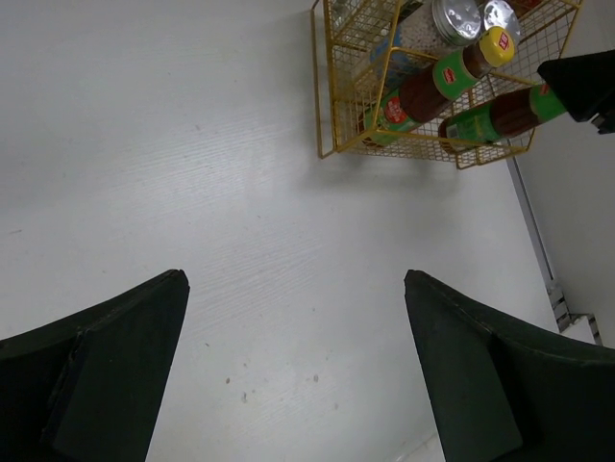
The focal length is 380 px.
[request] Fingertips to the basket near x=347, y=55, what's the distance?
[reply] Roughly 44.4 centimeters.
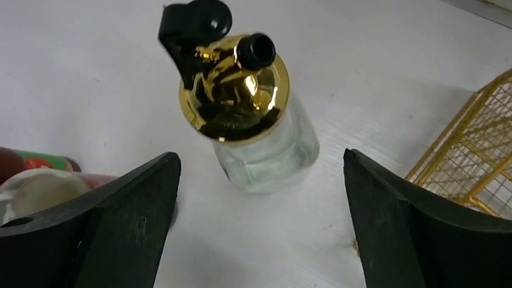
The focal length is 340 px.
[request] Fingertips to the basket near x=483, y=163, what's the distance?
[reply] Roughly 28.0 centimeters.
